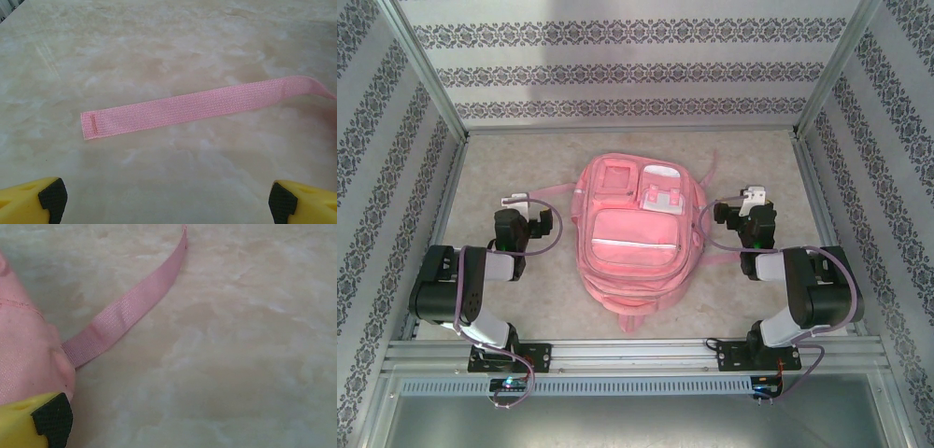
finger-to-student bag at (8, 333) gap: 11.9 centimetres
